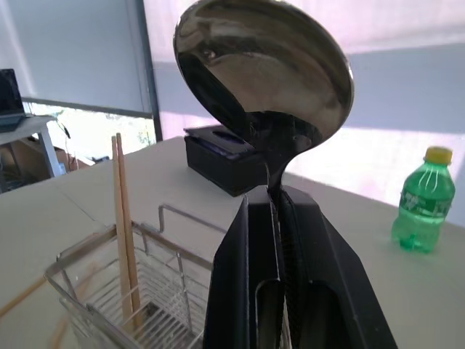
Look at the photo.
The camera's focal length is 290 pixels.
[request] How far does the green bottle lie from the point of view of this shot? I need it in mm. Roughly is fine.
[reply] ~397 mm
[request] I'd like the real length of the green bottle, please. I need it in mm. Roughly is fine.
[reply] ~162 mm
